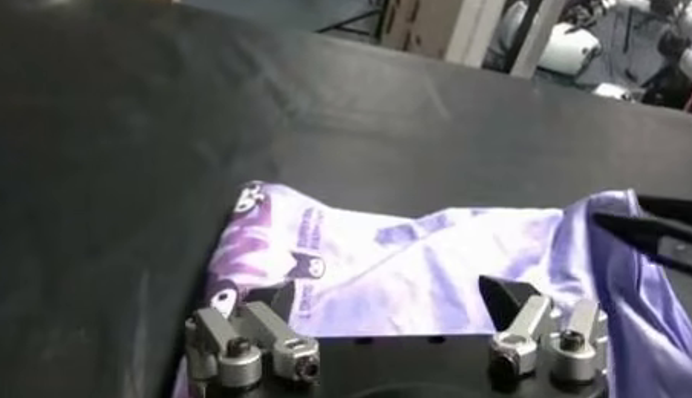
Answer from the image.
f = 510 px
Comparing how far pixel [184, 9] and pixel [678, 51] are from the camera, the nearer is pixel [184, 9].
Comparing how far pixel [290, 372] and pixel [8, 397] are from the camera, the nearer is pixel [290, 372].
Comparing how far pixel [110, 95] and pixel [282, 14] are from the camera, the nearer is pixel [110, 95].
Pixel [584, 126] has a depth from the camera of 22 inches.
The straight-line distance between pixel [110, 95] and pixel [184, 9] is 7 inches.
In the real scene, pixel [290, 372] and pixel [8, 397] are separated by 6 inches, point to point.
